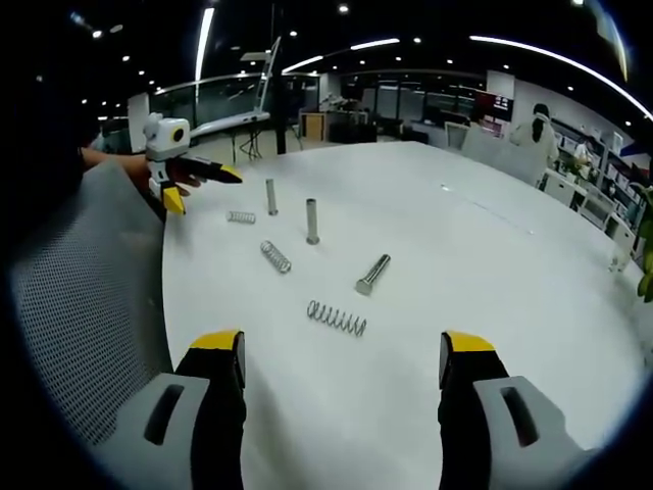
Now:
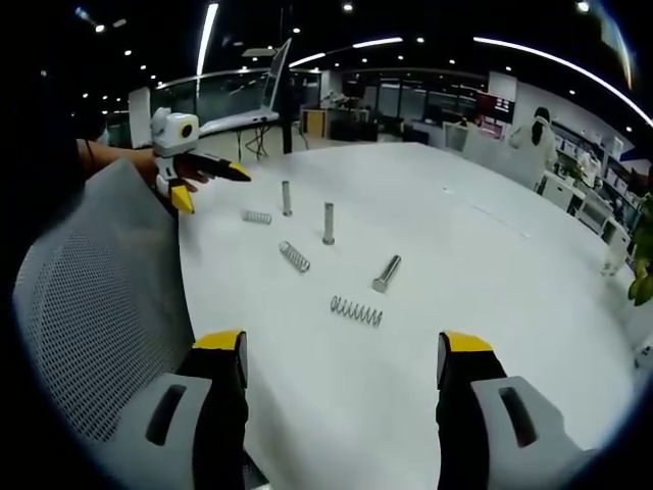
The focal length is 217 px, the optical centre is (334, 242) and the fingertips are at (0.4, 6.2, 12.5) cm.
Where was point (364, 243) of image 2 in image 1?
[352, 242]
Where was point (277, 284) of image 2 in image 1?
[255, 286]
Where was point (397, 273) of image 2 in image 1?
[385, 272]
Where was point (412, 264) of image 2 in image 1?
[403, 263]
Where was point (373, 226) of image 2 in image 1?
[363, 223]
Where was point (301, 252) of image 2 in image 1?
[283, 252]
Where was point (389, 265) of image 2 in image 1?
[376, 265]
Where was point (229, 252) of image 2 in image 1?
[211, 253]
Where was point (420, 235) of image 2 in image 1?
[414, 232]
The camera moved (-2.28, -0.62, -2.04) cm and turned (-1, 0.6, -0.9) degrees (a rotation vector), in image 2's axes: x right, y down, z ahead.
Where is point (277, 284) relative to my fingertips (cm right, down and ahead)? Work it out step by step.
Same point in image 1: (255, 286)
Lens distortion: too large to triangulate
Depth ≈ 24.4 cm
Right of the camera ≈ -6.7 cm
Down from the camera ≈ 4.9 cm
From the fingertips = (right, down, depth) − fingertips = (-6.7, 4.9, 24.4) − (0.4, 6.2, 12.5) = (-7.1, -1.3, 11.9) cm
Between the fingers? no
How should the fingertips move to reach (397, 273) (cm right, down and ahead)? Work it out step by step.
Same point in image 1: (385, 272)
Lens distortion: too large to triangulate
Depth ≈ 26.6 cm
Right of the camera ≈ 8.1 cm
Down from the camera ≈ 4.0 cm
From the fingertips = (right, down, depth) − fingertips = (8.1, 4.0, 26.6) − (0.4, 6.2, 12.5) = (7.7, -2.2, 14.1) cm
Between the fingers? no
